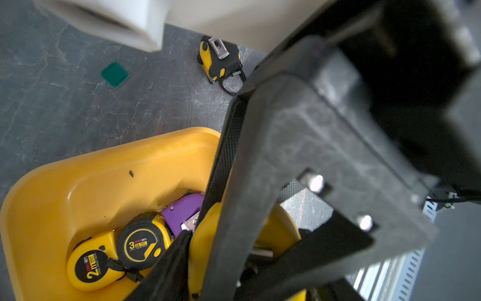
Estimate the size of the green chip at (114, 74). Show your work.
Actual span ≈ 3.0 cm
Opposite edges: (107, 67), (122, 82)
Span in the image = √((122 - 107)² + (82 - 67)²) = 21 px
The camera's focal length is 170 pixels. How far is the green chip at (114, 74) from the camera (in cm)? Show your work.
Depth = focal length · actual span / span in the image = 170 · 3.0 / 21 = 24.3 cm
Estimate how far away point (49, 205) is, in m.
0.212
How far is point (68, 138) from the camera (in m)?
0.234
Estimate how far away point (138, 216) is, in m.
0.228
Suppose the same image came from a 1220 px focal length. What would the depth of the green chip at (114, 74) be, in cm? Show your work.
Depth = focal length · actual span / span in the image = 1220 · 3.0 / 21 = 174.3 cm
